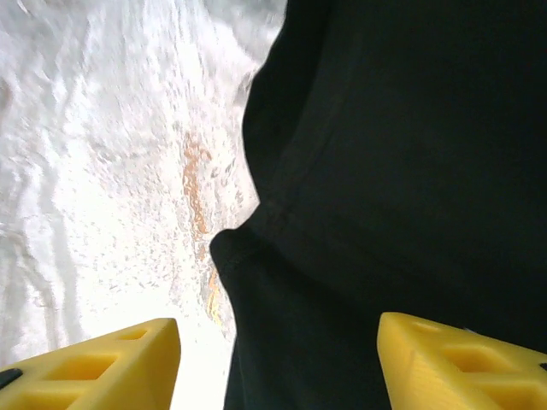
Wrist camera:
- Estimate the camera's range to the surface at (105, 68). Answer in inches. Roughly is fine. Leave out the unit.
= 10
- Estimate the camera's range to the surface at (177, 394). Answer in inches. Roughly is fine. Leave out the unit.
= 7
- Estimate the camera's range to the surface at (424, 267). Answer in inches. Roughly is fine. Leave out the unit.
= 6
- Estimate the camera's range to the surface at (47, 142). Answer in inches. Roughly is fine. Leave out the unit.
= 10
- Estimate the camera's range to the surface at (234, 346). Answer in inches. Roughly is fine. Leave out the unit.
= 7
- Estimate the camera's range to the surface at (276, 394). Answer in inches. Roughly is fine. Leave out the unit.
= 6
